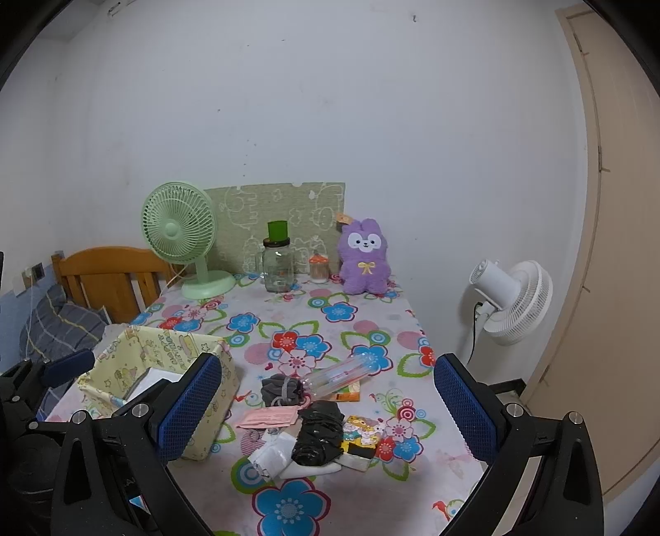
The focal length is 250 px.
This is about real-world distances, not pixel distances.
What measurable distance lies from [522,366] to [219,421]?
1398mm

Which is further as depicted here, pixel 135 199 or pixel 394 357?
pixel 135 199

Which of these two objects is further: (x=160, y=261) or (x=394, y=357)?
(x=160, y=261)

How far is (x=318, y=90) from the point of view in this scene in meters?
0.580

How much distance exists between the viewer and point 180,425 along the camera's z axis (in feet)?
0.221

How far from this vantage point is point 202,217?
0.531 meters

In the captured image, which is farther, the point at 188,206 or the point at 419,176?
the point at 419,176

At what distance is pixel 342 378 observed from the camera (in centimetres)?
33.5

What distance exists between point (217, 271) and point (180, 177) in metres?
0.344

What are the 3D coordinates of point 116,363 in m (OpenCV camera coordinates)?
(-0.333, 0.126, 0.281)

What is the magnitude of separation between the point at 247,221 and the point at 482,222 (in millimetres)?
771

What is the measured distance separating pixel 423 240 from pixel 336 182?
1.060 feet

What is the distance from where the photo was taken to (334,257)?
2.581 feet

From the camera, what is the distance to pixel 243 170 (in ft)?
2.227

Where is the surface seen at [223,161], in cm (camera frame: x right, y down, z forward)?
(-31.8, -37.1, 66.4)

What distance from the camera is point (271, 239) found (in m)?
0.631

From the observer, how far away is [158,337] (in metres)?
0.332
